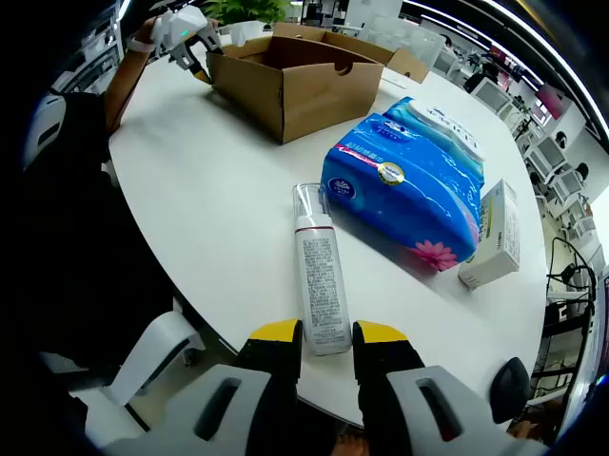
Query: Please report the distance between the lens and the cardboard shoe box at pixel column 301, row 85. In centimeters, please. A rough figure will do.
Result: 15cm
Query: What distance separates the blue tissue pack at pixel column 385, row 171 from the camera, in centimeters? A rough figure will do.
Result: 13cm
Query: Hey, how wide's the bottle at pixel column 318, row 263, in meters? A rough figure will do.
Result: 0.03m
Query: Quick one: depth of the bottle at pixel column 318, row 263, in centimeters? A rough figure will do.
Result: 12cm
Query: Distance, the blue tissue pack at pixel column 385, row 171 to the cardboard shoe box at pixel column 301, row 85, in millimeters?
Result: 119mm
